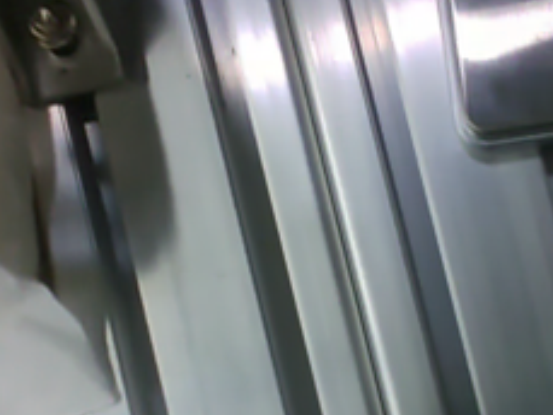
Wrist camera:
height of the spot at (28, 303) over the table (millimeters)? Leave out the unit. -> 16
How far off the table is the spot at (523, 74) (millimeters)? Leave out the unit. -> 19
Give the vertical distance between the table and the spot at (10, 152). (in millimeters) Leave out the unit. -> 22
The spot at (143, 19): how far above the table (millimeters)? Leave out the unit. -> 0
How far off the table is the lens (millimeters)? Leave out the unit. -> 278
